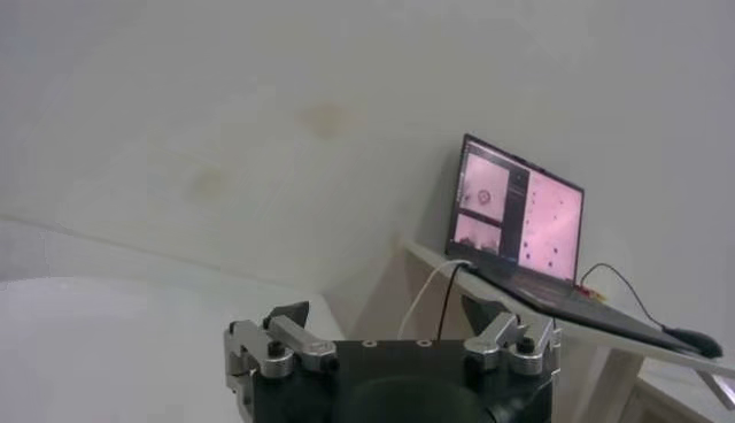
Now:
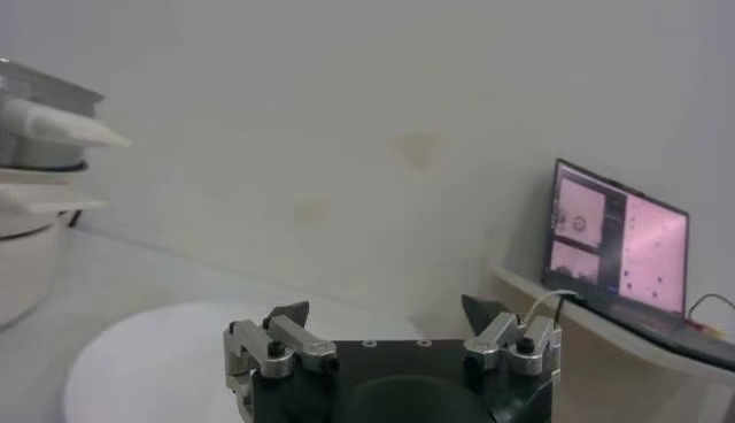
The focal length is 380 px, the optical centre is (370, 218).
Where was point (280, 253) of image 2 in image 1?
[178, 226]
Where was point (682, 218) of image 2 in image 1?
[578, 194]
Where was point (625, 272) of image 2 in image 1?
[524, 244]
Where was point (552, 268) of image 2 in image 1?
[456, 240]
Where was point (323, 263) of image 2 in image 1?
[226, 237]
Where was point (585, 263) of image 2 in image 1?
[487, 235]
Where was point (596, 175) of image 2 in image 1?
[502, 151]
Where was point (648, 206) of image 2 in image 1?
[548, 181]
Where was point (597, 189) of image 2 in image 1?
[502, 164]
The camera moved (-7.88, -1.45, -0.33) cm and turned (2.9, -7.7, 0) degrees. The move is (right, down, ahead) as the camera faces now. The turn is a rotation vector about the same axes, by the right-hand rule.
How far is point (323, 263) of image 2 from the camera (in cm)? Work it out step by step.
In image 1: (226, 237)
Lens distortion: small
Corrected for the turn = (226, 237) rotated by (-2.9, 7.7, 0) degrees = (281, 255)
Shift in x = 281 - 323 = -42 px
Pixels from centre = 281 - 370 = -89 px
Depth = (focal length * move right - pixels from centre * move ahead) / shift = (380 * (-7.88) - (-89) * (-0.33)) / (-42) = (-2994.4 - 29.37) / (-42) = -3023.77 / (-42) = 72.0 cm
